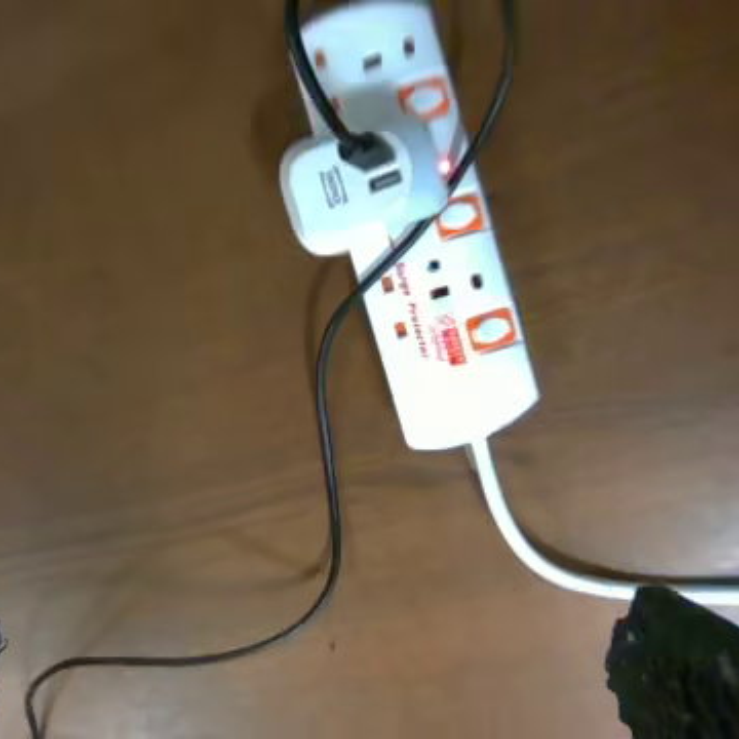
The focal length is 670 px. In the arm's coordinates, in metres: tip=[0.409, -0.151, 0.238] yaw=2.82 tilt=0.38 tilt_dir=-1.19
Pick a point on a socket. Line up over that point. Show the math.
Socket: at (430, 267)
Going straight down, the gripper lands at: (434, 377)
Error right in the picture: about -0.003 m
Error up in the picture: about 0.051 m
Picture right, in the arm's axes = (cos(yaw), sin(yaw)) = (cos(2.82), sin(2.82)) = (-0.949, 0.316)
Picture up, in the arm's axes = (-sin(yaw), cos(yaw)) = (-0.316, -0.949)
Move = error right * picture right + error up * picture up = -0.003 * (-0.949, 0.316) + 0.051 * (-0.316, -0.949) = (-0.013, -0.049) m
Target = tip + move = (0.409, -0.151) + (-0.013, -0.049) = (0.396, -0.200) m
Distance to move = sqrt((-0.013)^2 + (-0.049)^2) = 0.051 m
Lined up to begin with (within 0.02 m)? 0.051 >= 0.02, so no
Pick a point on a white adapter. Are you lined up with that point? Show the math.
White adapter: at (337, 196)
Going straight down, the gripper lands at: (434, 377)
Error right in the picture: about -0.040 m
Error up in the picture: about 0.080 m
Picture right, in the arm's axes = (cos(yaw), sin(yaw)) = (cos(2.82), sin(2.82)) = (-0.949, 0.316)
Picture up, in the arm's axes = (-sin(yaw), cos(yaw)) = (-0.316, -0.949)
Move = error right * picture right + error up * picture up = -0.040 * (-0.949, 0.316) + 0.080 * (-0.316, -0.949) = (0.013, -0.089) m
Target = tip + move = (0.409, -0.151) + (0.013, -0.089) = (0.422, -0.240) m
Distance to move = sqrt(0.013^2 + (-0.089)^2) = 0.090 m
Lined up (within 0.02 m)? 0.090 >= 0.02, so no
